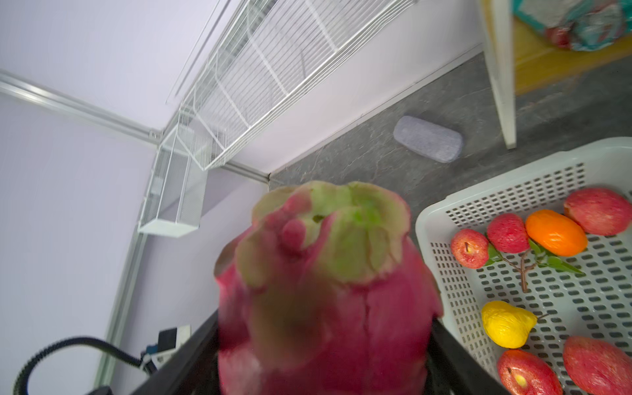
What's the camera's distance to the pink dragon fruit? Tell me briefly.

62 mm.

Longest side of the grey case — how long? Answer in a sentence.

I'd put the grey case at 156 mm.

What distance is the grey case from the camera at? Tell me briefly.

472 mm, roughly.

